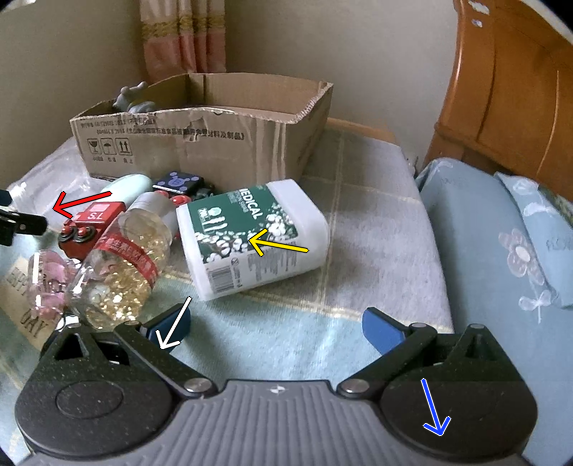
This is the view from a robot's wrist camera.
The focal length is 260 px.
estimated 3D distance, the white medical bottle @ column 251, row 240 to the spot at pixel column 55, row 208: 24.2 cm
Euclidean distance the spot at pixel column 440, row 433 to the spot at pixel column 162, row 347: 10.2 cm
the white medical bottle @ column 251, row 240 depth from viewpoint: 14.2 cm
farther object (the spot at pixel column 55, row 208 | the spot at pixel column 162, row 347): the spot at pixel column 55, row 208
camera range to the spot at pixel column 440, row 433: 3.4 cm
